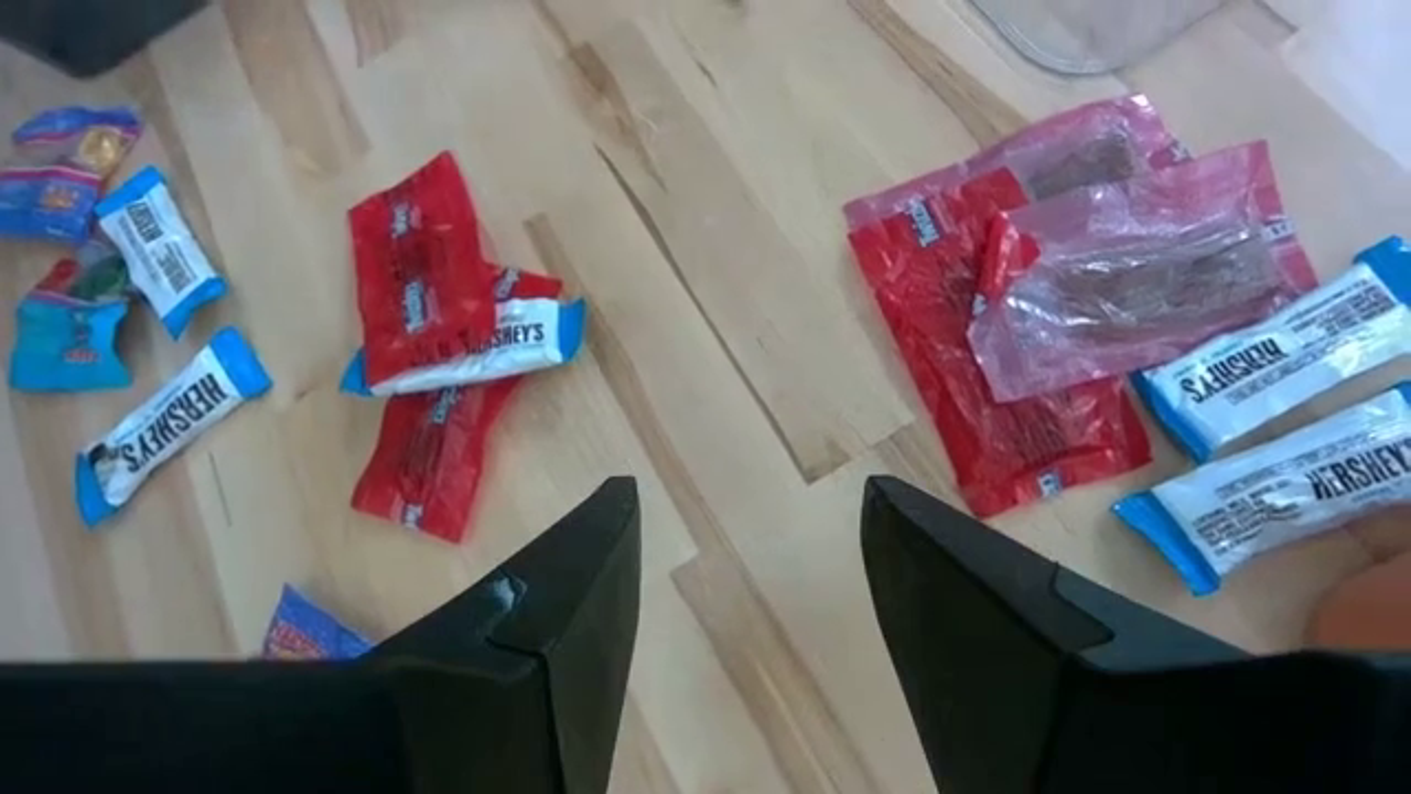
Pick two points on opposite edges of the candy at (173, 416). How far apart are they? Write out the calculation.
Real span ≈ 9.5 cm
Edges: (75, 495), (254, 352)
Span in pixels = sqrt((254 - 75)^2 + (495 - 352)^2) = 229 px
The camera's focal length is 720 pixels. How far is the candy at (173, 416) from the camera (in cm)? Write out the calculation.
Distance from the camera = focal length * real span / span in pixels = 720 * 9.5 / 229 = 29.9 cm
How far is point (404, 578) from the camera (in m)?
0.269
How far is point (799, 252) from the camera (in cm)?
26.9
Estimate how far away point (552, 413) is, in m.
0.274
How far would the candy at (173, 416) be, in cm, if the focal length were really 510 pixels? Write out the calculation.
Distance from the camera = focal length * real span / span in pixels = 510 * 9.5 / 229 = 21.2 cm
